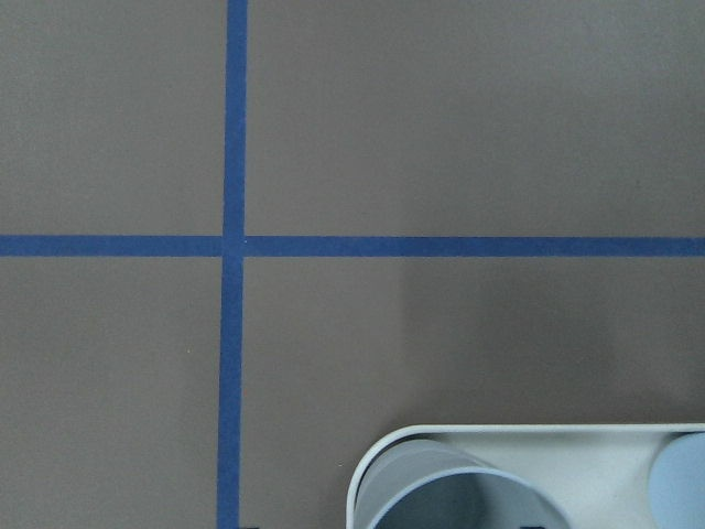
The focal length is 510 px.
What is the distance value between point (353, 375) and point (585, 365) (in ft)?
0.375

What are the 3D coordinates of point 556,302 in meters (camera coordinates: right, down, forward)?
(0.101, 0.017, 0.253)

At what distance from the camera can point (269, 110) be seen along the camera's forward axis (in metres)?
0.252

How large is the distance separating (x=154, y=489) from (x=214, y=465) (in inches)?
1.10

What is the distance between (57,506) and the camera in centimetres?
22.6

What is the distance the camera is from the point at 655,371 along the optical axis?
0.254 metres

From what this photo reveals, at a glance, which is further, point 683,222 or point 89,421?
point 683,222

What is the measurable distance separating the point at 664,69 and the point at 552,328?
0.501 ft

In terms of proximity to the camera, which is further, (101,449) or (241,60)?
(241,60)

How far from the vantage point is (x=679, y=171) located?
0.872ft

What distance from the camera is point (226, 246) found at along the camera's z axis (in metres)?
0.243

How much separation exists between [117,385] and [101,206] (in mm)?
83

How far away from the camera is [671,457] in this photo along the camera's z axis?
247 millimetres

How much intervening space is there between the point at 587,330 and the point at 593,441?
53mm

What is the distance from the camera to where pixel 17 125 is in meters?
0.241

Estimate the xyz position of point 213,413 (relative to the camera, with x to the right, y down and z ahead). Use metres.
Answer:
(-0.064, 0.067, 0.235)

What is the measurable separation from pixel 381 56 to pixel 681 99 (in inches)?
6.33

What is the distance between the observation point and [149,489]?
9.03 inches

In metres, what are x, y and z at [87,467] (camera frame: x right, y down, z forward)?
(-0.119, 0.090, 0.228)

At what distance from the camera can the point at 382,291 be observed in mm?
247

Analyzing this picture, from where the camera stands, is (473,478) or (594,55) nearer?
(473,478)
